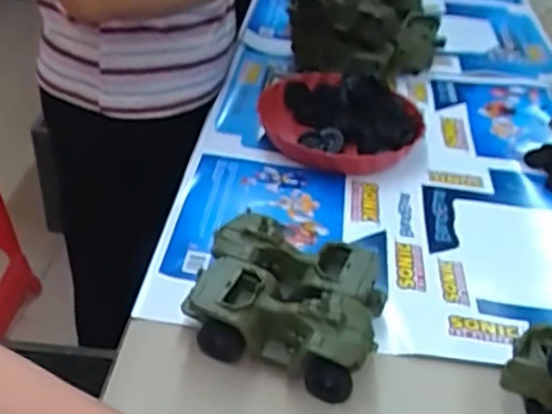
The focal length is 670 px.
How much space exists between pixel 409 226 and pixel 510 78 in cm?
54.8

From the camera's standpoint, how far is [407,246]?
2.679 feet

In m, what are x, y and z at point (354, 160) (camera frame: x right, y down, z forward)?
(0.105, -0.062, 0.888)

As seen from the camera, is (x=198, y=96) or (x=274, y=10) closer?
(x=198, y=96)

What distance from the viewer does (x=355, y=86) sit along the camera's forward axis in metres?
1.04

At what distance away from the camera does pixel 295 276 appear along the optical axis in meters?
0.69

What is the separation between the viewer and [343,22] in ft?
3.71

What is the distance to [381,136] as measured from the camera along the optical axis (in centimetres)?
94.7

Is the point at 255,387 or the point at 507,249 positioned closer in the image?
the point at 255,387

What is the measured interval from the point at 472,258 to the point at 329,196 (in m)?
0.20

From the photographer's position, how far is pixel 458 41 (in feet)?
4.40

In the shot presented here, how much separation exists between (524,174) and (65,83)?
26.35 inches

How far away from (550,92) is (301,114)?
46.7 cm

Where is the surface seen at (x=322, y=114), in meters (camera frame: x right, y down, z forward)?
(0.071, -0.141, 1.011)

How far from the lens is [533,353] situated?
2.026 feet

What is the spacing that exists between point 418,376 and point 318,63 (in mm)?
659

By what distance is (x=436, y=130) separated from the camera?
1063 mm

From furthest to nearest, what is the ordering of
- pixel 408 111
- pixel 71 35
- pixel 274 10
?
pixel 274 10
pixel 408 111
pixel 71 35

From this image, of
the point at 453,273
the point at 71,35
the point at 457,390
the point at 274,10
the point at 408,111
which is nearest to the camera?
the point at 457,390

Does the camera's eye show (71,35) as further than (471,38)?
No

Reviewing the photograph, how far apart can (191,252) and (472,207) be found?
0.39m

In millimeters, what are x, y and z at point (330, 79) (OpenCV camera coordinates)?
(88, -205, 1076)

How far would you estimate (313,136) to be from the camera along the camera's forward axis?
94.6 cm
